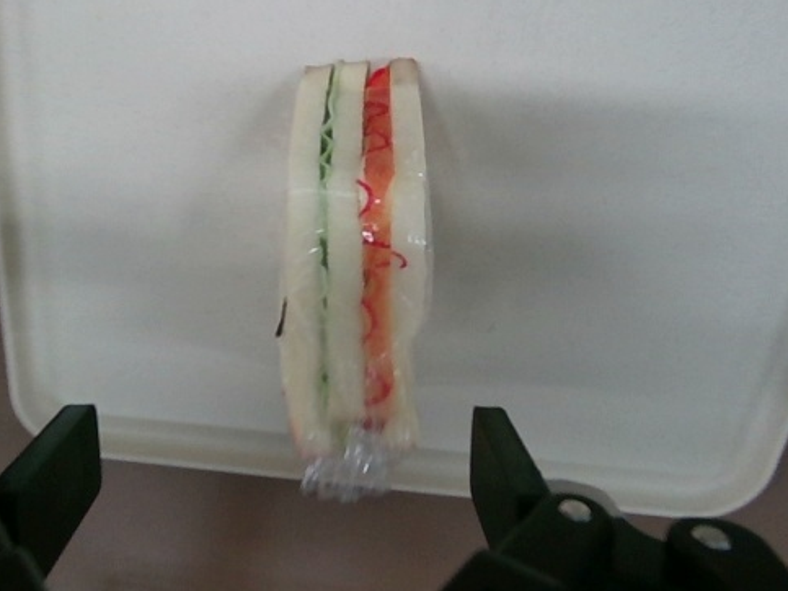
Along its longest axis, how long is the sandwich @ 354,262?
About 0.160 metres, I think.
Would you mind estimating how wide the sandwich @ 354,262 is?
Probably around 0.050 metres.
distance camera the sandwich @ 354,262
Depth: 0.214 metres.
